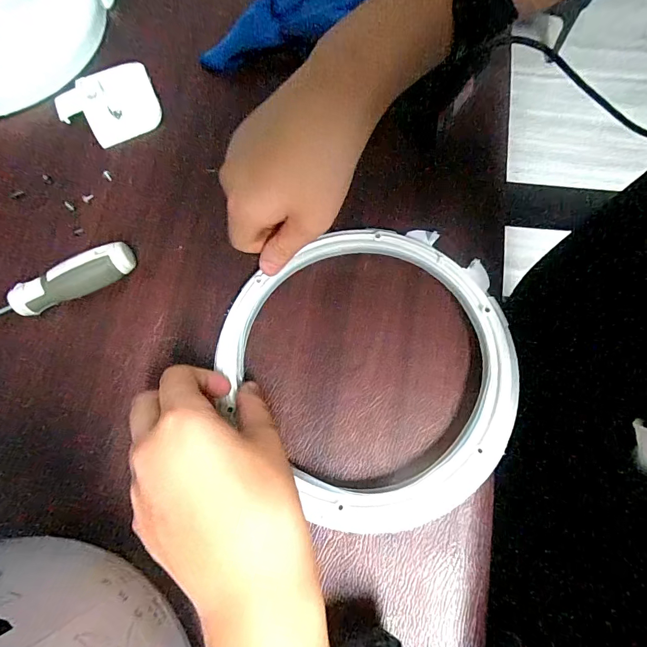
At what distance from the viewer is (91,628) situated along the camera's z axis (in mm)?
164

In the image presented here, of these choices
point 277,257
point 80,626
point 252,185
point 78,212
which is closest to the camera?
point 80,626

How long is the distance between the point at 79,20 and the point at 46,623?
49.1cm

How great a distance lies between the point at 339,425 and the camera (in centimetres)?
27.0

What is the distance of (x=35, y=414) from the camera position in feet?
0.89

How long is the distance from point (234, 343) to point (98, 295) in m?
0.12

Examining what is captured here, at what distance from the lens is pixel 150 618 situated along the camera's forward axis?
0.20m

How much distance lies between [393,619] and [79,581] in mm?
171

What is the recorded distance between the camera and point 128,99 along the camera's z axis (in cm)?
34.7

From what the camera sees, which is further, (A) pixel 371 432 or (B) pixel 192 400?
(A) pixel 371 432

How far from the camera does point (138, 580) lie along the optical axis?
0.684 ft

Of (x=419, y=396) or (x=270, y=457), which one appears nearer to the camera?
(x=270, y=457)

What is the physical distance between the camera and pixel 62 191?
0.33 metres

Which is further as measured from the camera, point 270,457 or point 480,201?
point 480,201

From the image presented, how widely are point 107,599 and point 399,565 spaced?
15.9cm

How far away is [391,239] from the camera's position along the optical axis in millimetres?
287

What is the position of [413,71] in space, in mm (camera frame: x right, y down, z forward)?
(48, -135, 216)

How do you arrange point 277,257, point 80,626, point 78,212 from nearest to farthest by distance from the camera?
point 80,626 → point 277,257 → point 78,212

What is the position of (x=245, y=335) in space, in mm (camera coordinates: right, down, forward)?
(-54, 9, 278)

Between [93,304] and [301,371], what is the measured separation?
16.4 cm

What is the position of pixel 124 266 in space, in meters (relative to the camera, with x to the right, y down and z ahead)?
(-0.144, -0.041, 0.290)

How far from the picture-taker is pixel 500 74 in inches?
12.57

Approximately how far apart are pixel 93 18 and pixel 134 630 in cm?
50.1
